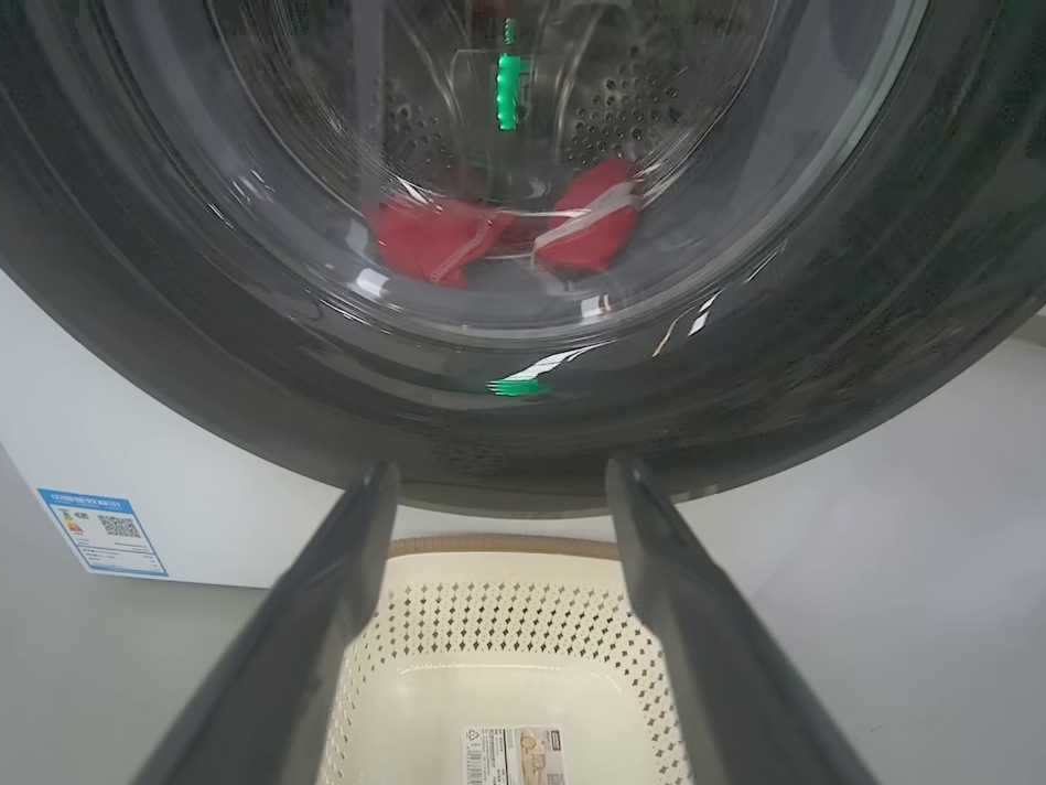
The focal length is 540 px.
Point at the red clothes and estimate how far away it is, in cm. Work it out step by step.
Pixel: (438, 236)
Edges: (376, 224), (487, 252)
Span in pixels = √((487 - 376)² + (252 - 224)²) = 114 px
Real span ≈ 6.6 cm
Distance = focal length · real span / span in pixels = 540 · 6.6 / 114 = 31.3 cm
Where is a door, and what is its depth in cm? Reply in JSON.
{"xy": [127, 277], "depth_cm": 23.7}
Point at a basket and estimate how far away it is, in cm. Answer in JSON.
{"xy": [503, 546], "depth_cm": 40.3}
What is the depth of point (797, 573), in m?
0.594
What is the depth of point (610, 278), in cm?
29.8
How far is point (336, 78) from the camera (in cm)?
27.2
